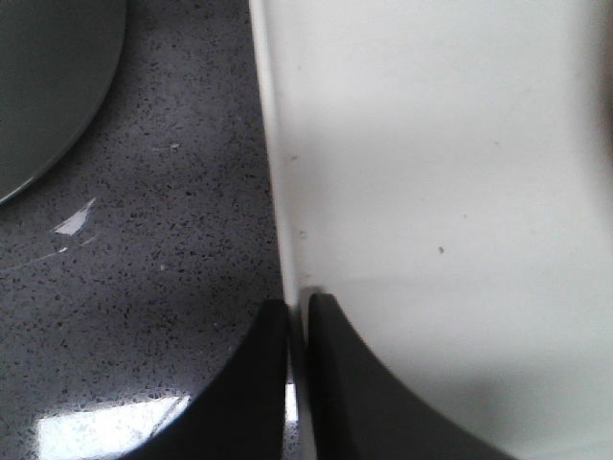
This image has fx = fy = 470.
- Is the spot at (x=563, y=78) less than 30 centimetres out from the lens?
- Yes.
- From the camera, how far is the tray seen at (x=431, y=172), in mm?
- Roughly 147 millimetres.
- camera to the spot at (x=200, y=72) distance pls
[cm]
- Roughly 28.0 centimetres.
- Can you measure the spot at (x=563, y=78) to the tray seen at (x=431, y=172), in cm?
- Roughly 5.4 centimetres.
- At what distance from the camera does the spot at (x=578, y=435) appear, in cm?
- Roughly 14.5 centimetres.
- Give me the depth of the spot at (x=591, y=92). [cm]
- Roughly 15.7 centimetres.
